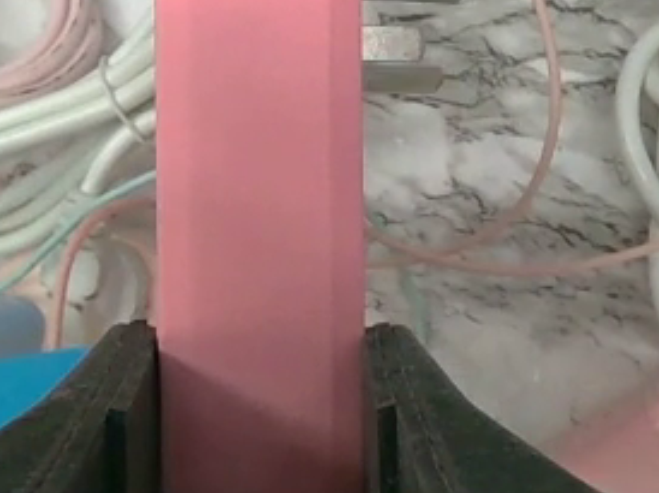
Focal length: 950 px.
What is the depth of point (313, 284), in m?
0.130
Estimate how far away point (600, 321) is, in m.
0.294
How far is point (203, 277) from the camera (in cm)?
13.0
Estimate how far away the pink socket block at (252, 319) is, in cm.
13.2
